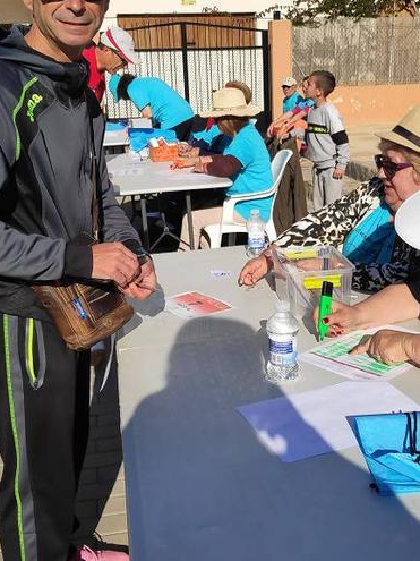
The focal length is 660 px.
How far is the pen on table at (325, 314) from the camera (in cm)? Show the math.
Edges: (327, 280), (321, 341)
Real size ≈ 19.5 cm
Apparent size = √((327 − 321)² + (341 − 280)²) = 61 px
Distance = focal length × real size ÷ apparent size = 660 × 19.5 ÷ 61 = 211.0 cm
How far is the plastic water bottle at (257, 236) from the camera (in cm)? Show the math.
Edges: (256, 209), (256, 256)
Real size ≈ 22.8 cm
Apparent size = 256 − 209 = 47 px
Distance = focal length × real size ÷ apparent size = 660 × 22.8 ÷ 47 = 320.2 cm
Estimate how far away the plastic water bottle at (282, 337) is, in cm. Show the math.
Edges: (282, 301), (282, 382)
Real size ≈ 22.3 cm
Apparent size = 382 − 301 = 81 px
Distance = focal length × real size ÷ apparent size = 660 × 22.3 ÷ 81 = 181.7 cm
